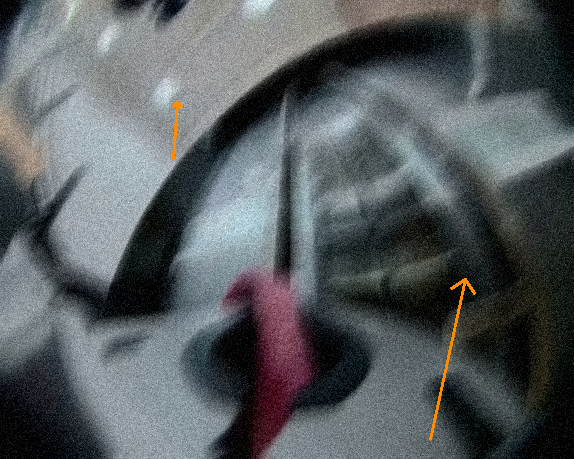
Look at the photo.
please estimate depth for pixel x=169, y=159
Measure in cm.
348.7 centimeters
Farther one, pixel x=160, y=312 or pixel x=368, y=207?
pixel x=160, y=312
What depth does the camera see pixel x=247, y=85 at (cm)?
259.1 centimeters
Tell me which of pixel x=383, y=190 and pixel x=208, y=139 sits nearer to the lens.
pixel x=383, y=190
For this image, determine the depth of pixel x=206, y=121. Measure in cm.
326.2 centimeters
